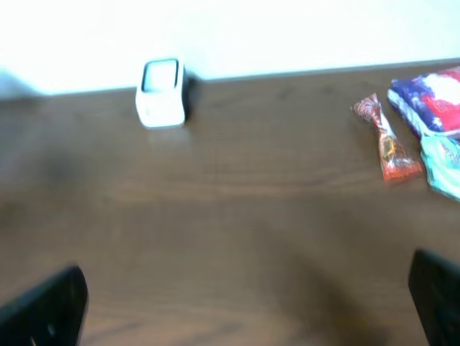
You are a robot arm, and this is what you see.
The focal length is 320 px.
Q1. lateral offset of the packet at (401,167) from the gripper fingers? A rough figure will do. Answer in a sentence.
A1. Taken left-right from the claw, the packet at (401,167) is located 227 millimeters to the right.

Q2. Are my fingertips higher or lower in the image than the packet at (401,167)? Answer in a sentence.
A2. The fingertips are lower in the image.

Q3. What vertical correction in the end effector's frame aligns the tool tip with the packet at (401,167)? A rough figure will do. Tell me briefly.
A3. It's 117 millimeters down in the gripper's frame.

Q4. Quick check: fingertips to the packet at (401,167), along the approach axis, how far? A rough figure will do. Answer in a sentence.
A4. Depth-wise, along the approach, the packet at (401,167) lies in front of the fingers by 340 millimeters.

